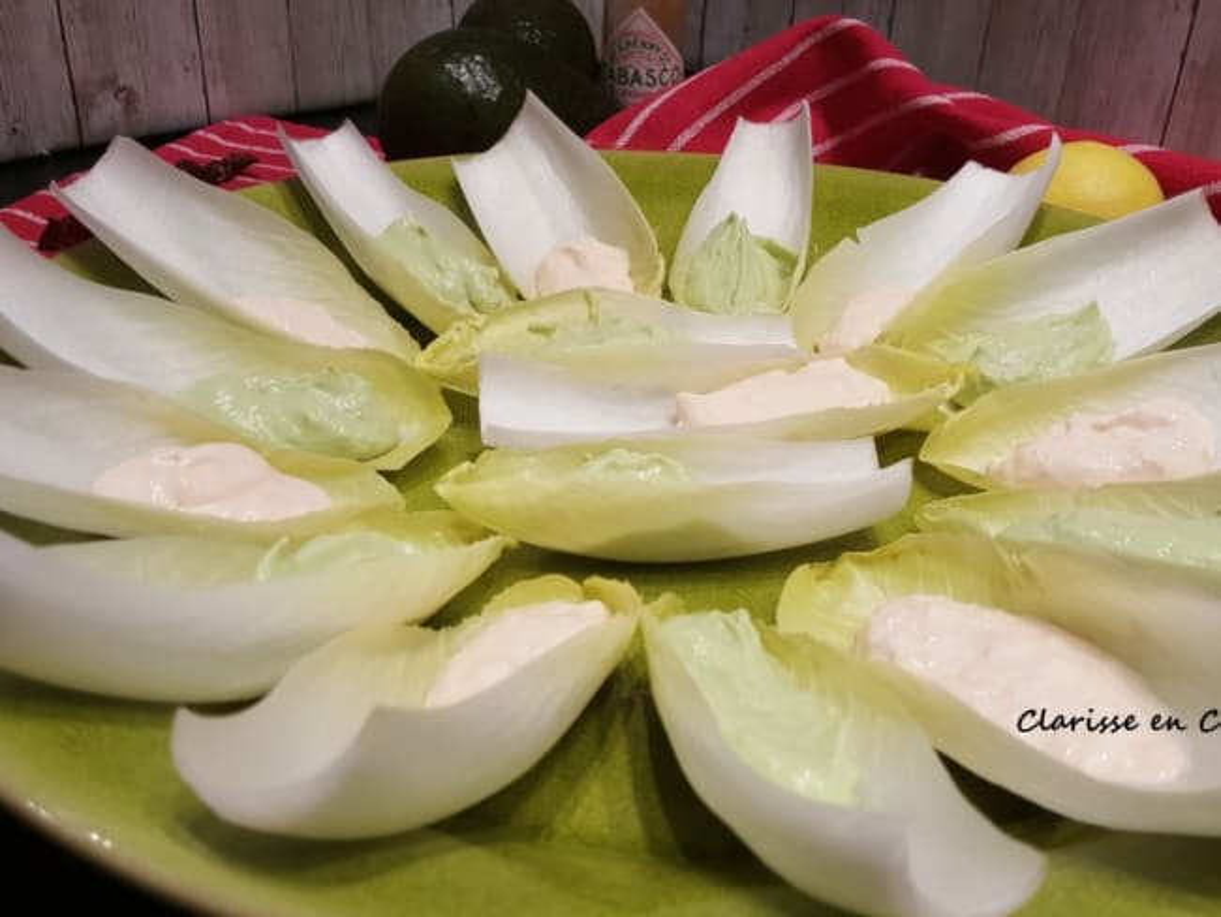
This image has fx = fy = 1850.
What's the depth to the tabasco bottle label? 80.2cm
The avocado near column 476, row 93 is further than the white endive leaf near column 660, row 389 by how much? 16.9cm
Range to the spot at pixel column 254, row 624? 40.8cm
